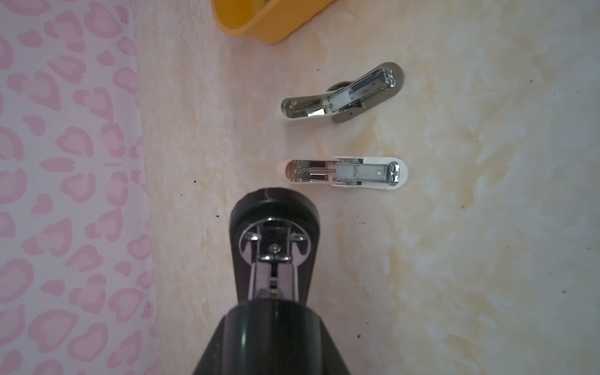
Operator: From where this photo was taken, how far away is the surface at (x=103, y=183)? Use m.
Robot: 0.509 meters.
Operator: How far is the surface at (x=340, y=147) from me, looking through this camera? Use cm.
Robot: 26.3 centimeters.
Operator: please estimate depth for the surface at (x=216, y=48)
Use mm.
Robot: 369 millimeters.
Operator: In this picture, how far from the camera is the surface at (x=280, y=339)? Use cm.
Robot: 6.0 centimeters.
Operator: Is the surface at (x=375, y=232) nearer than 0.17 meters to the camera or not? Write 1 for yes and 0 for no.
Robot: 0
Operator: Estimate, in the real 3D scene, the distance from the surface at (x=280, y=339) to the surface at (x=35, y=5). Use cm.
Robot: 73.0 centimeters.
